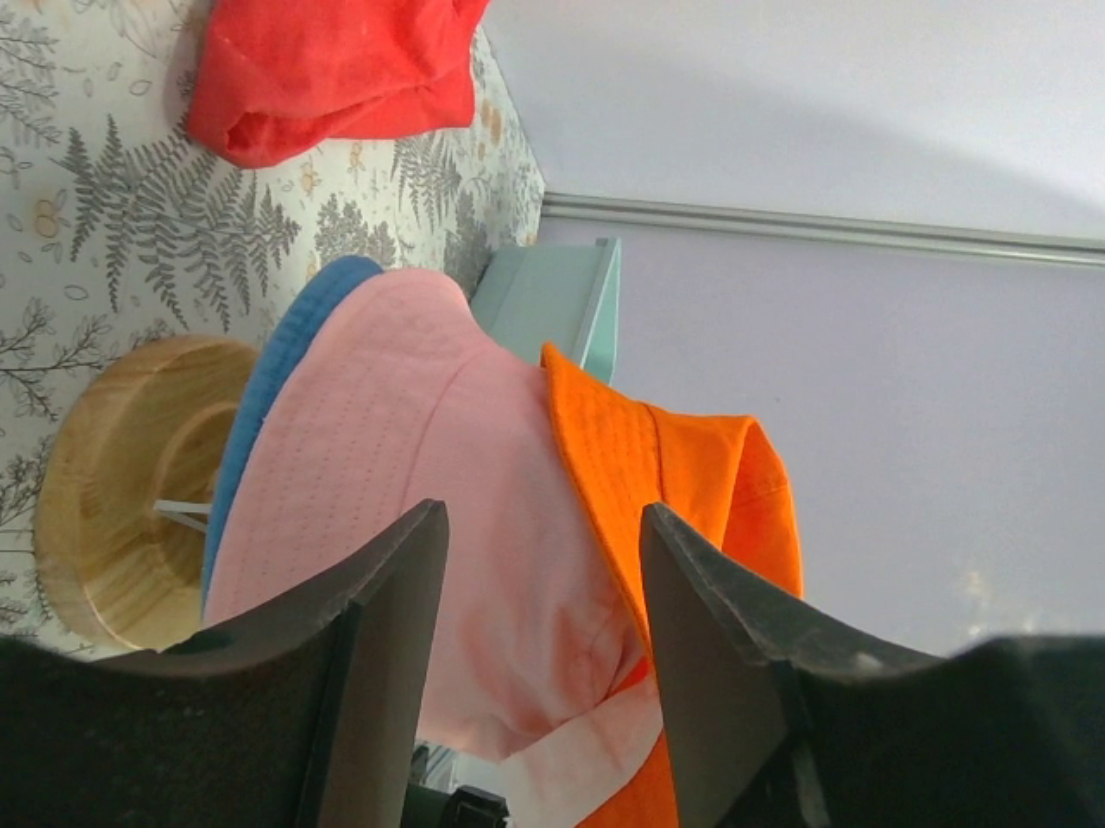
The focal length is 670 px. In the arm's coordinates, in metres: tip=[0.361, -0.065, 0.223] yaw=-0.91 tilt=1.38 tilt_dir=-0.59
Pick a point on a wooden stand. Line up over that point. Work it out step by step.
Wooden stand: at (144, 435)
Spot straight below the gripper: left of the image
Offset right in the image ≈ 0.079 m
Offset up in the image ≈ -0.058 m
Image right, in the arm's axes = (cos(yaw), sin(yaw)) = (cos(-0.91), sin(-0.91)) = (0.614, -0.790)
Image up, in the arm's axes = (-sin(yaw), cos(yaw)) = (0.790, 0.614)
Move = offset right × image right + offset up × image up = 0.079 × (0.614, -0.790) + (-0.058) × (0.790, 0.614) = (0.003, -0.098) m
New position = tip + move = (0.361, -0.065) + (0.003, -0.098) = (0.364, -0.163) m
Distance to move = √(0.003² + (-0.098)²) = 0.098 m
Lined up before the move (within 0.02 m)? 0.098 ≥ 0.02, so no
